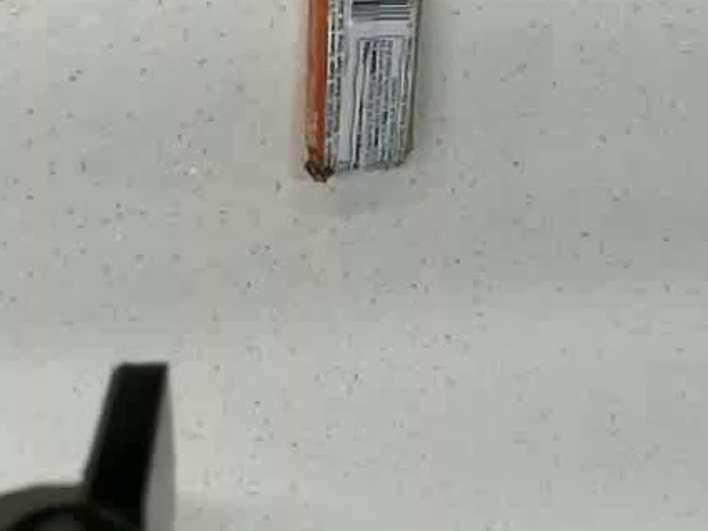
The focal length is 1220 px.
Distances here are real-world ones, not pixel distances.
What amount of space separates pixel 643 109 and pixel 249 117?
0.17 meters

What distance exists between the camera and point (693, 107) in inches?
21.22

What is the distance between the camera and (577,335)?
576 millimetres

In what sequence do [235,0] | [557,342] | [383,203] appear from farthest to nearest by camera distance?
[557,342], [383,203], [235,0]

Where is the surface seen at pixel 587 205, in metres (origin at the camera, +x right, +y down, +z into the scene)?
(0.102, -0.026, 0.548)

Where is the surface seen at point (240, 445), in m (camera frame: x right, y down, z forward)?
(-0.053, 0.084, 0.563)

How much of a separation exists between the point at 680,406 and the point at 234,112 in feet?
0.88

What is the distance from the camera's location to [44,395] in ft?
1.74

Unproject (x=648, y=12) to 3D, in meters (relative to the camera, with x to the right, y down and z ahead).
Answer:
(0.121, -0.105, 0.517)

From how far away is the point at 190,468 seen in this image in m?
0.56

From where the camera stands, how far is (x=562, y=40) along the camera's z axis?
1.688 ft

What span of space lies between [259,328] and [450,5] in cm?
16.1

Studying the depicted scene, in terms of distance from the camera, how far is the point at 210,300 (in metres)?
0.53

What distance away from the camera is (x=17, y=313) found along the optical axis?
51.2 centimetres

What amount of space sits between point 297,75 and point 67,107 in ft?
0.31

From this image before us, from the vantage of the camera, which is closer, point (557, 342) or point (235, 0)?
point (235, 0)

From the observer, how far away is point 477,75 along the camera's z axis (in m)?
0.51

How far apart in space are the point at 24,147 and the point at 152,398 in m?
0.36

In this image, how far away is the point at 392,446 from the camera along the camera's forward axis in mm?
580

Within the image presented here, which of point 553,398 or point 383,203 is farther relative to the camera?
point 553,398

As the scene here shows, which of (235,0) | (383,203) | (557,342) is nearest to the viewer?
(235,0)

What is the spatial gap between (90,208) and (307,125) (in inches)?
3.79
